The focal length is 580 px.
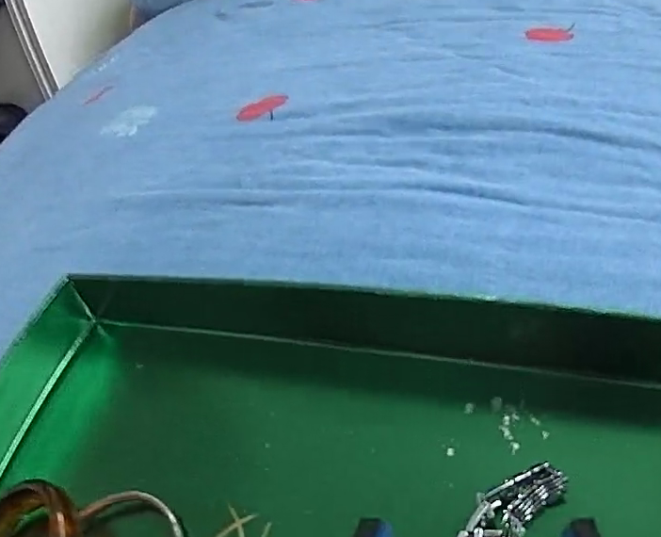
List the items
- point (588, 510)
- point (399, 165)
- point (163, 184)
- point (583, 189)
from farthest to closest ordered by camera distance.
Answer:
point (163, 184)
point (399, 165)
point (583, 189)
point (588, 510)

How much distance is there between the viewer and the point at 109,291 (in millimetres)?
276

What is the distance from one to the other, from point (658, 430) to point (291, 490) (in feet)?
0.416

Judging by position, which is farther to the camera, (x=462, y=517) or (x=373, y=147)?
(x=373, y=147)

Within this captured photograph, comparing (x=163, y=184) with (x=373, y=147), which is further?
(x=163, y=184)

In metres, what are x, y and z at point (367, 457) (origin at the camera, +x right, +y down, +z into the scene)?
(0.012, 0.064, 0.189)

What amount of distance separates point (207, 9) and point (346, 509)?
97.4cm

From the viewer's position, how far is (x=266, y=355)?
238 mm

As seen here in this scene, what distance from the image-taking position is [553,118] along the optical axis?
0.340 m

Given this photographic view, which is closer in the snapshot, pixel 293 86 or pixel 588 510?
pixel 588 510

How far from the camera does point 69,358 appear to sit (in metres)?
0.282

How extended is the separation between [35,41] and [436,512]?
1.472 m

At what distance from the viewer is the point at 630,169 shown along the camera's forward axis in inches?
11.18

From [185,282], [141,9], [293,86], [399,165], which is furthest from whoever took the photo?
[141,9]

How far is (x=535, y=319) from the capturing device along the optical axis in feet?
0.588

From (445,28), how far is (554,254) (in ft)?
1.179

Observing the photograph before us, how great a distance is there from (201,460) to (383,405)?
74 mm

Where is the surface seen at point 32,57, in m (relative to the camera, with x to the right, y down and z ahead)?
(-0.775, -0.551, 1.256)

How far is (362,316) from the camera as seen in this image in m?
0.213

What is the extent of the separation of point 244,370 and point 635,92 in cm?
31.4

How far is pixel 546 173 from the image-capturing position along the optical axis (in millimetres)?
297

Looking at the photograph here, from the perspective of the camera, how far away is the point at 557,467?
164 millimetres

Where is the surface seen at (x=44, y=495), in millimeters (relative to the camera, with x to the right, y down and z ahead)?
(-116, 78, 193)
